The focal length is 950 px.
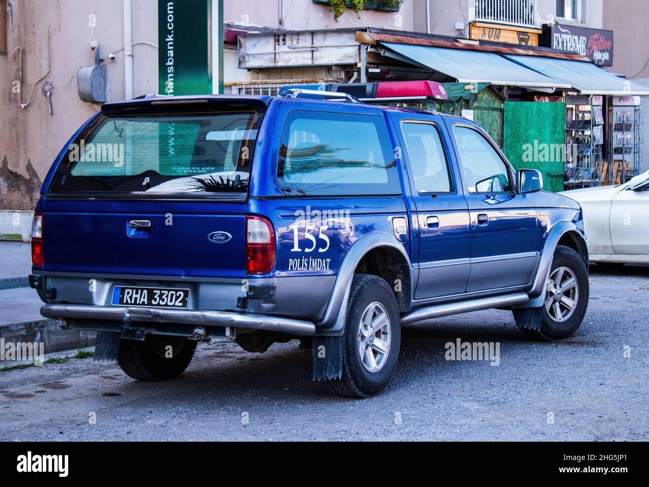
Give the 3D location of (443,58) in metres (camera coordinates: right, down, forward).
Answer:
(2.22, -3.43, 17.63)

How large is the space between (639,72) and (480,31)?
8.93m

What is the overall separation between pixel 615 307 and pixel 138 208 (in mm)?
6387

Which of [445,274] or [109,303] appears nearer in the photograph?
[109,303]

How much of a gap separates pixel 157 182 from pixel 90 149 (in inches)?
26.3

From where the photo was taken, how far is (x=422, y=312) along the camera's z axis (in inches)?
275

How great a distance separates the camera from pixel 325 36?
17.2 metres

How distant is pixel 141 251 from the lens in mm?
5876

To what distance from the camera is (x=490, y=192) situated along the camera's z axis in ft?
25.6

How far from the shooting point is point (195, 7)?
463 inches

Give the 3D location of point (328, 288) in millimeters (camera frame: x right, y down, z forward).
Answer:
(26, 282, 5996)

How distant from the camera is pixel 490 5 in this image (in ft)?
73.6

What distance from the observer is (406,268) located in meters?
6.71

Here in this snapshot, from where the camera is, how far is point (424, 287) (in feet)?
22.8

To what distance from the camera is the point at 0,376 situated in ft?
24.2

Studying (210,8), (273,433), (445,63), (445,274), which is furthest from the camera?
(445,63)

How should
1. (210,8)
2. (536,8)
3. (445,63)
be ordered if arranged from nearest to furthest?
(210,8) → (445,63) → (536,8)

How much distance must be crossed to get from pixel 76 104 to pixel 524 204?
37.8 ft

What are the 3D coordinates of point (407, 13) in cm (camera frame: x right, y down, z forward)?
(194, -535, 2204)

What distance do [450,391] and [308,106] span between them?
220 centimetres

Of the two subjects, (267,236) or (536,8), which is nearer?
(267,236)
